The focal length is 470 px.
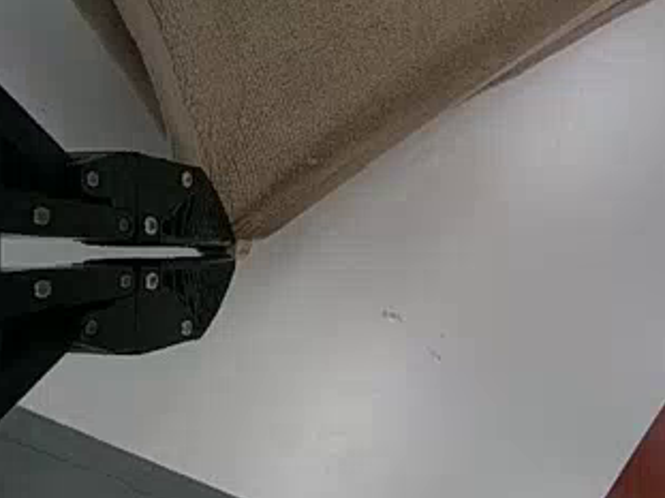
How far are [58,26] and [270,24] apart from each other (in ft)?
0.28

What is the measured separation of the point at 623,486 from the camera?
6.044 ft

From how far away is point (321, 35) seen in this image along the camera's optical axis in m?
0.22

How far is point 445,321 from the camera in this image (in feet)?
0.99

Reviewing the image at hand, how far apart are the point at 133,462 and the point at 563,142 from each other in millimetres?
1130

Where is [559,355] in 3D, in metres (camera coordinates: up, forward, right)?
(-0.085, 0.348, 0.180)

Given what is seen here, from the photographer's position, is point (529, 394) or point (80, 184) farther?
point (529, 394)

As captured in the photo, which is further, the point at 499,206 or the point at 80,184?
the point at 499,206

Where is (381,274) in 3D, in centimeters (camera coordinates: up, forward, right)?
(-1.5, 27.9, 3.0)

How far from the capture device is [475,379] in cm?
32.2

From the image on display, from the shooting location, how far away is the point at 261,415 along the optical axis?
27.1 cm

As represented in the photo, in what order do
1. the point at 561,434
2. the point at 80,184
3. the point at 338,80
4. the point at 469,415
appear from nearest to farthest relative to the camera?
the point at 80,184 → the point at 338,80 → the point at 469,415 → the point at 561,434

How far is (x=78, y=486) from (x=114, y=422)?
1.02m

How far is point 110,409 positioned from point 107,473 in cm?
101.6

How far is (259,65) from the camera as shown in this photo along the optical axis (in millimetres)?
210

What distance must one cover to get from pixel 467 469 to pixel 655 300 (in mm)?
224

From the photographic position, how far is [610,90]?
1.027 feet

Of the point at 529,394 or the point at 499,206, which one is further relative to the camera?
the point at 529,394

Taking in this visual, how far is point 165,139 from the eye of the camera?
0.745ft

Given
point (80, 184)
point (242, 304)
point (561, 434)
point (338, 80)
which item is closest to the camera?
point (80, 184)

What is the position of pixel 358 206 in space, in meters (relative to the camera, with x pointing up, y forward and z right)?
(0.024, 0.265, 0.015)

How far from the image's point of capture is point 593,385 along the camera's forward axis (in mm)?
371

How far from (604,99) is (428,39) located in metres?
0.16
